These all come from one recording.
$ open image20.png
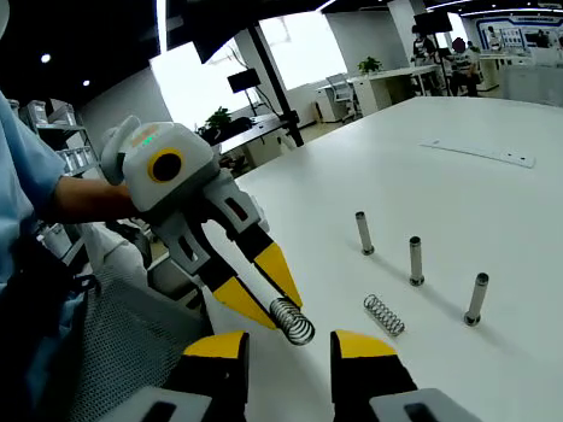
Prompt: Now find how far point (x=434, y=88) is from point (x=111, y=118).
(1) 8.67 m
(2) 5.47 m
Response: 2

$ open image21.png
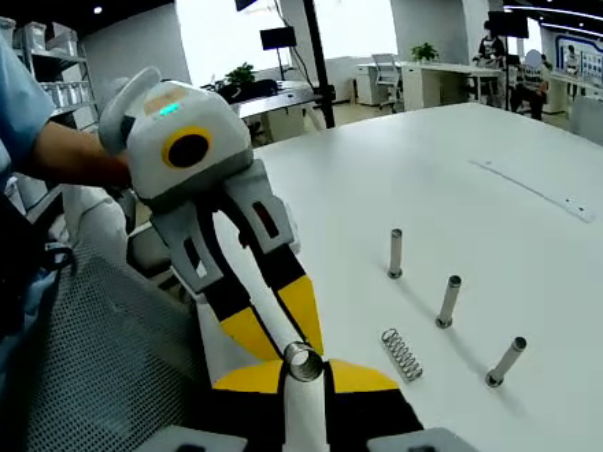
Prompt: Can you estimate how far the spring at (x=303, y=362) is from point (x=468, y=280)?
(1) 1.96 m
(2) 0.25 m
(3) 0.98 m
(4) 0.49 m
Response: 2

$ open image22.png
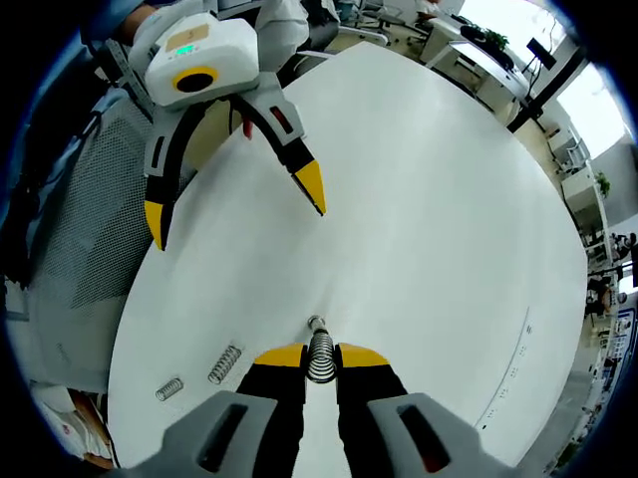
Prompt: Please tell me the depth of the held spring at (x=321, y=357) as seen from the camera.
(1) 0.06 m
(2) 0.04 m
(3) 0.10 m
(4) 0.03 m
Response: 3

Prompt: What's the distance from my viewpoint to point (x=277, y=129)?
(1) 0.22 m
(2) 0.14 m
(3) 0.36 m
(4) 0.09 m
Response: 2

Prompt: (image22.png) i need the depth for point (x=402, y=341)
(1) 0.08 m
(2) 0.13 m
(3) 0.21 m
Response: 3

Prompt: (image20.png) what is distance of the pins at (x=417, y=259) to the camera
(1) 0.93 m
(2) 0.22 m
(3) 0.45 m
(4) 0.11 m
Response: 2

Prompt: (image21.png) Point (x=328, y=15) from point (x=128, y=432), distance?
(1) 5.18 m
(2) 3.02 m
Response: 1

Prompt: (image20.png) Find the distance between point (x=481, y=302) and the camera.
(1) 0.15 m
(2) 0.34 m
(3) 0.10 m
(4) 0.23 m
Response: 1

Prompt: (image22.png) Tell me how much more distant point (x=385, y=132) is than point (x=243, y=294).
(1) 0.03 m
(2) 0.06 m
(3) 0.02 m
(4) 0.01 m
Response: 2

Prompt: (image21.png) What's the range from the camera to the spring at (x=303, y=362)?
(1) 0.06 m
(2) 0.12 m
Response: 2

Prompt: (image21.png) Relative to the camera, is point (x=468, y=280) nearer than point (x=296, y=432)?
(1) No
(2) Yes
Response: 1

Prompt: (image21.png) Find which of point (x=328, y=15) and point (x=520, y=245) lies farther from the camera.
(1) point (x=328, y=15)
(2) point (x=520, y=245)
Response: 1

